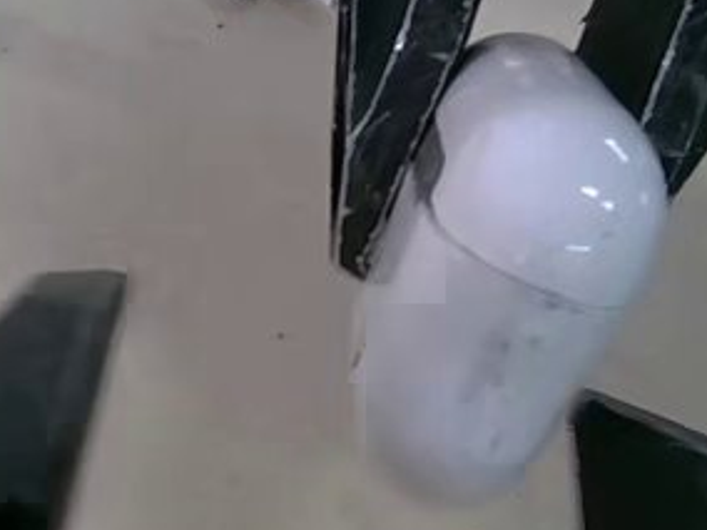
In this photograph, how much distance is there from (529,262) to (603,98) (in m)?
0.020

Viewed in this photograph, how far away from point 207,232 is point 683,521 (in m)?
0.114

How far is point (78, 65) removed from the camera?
208 mm

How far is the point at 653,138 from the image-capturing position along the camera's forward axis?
109 mm

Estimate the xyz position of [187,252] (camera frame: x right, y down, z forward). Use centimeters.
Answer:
(-3.0, -0.2, 17.5)

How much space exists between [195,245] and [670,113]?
3.67 inches

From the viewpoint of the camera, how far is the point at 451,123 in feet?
0.302

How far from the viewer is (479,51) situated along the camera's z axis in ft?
0.331

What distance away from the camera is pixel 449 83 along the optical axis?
98 millimetres

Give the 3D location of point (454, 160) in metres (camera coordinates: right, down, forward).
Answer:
(0.009, -0.009, 0.088)

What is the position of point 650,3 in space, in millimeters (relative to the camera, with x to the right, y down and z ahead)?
(32, -29, 112)

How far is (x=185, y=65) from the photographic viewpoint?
0.695 feet

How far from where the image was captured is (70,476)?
71mm

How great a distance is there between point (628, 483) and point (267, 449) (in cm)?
7.2

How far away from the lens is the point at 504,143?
8.6 cm

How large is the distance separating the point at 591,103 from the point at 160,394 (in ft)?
0.299

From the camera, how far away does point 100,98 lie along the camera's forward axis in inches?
7.93
